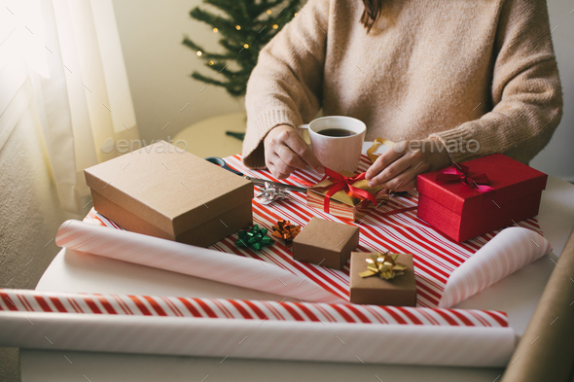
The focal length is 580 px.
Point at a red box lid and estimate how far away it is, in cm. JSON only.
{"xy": [498, 177], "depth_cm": 78.0}
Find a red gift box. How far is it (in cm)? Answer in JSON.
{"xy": [478, 204], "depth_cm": 74.1}
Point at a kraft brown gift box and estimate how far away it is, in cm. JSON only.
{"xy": [171, 195], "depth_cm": 74.2}
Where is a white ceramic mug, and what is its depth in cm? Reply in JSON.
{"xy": [337, 145], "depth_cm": 88.1}
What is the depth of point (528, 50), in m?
0.968
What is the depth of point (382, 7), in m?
1.086
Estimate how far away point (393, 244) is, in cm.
76.1
